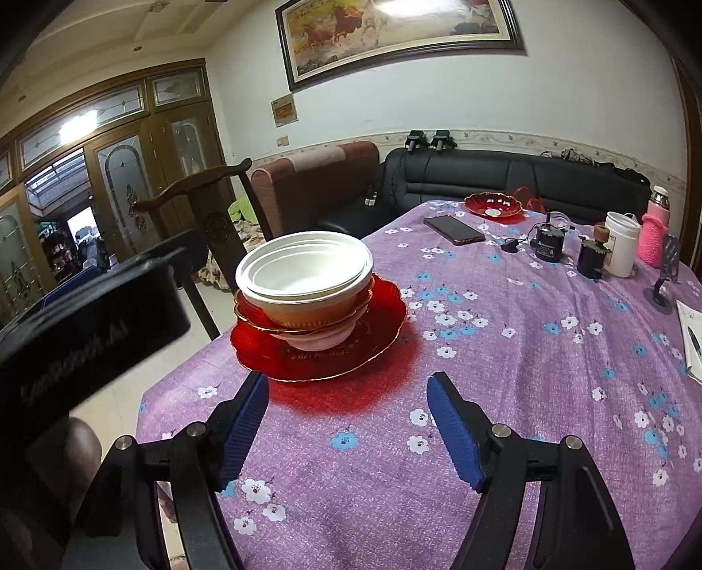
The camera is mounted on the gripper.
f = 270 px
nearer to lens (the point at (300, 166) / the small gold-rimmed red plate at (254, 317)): the small gold-rimmed red plate at (254, 317)
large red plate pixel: (377, 337)
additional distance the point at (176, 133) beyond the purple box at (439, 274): not in view
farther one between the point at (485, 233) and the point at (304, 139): the point at (304, 139)
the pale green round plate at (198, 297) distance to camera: not visible
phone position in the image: (453, 229)
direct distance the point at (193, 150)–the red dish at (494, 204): 322 cm
